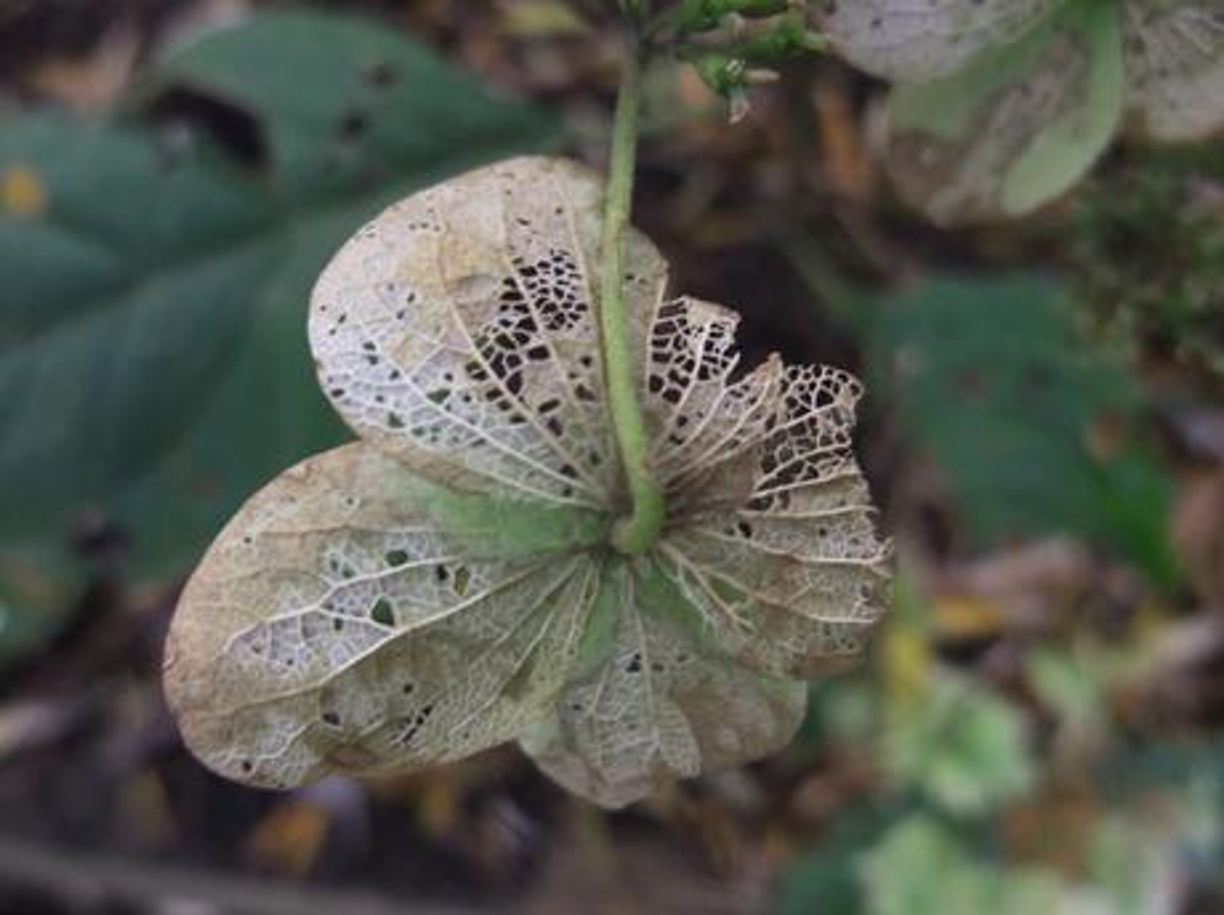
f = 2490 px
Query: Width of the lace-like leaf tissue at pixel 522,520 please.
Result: 3.8 centimeters
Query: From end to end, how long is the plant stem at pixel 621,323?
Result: 3.0 centimeters
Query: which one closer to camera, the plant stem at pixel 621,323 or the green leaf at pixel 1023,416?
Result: the plant stem
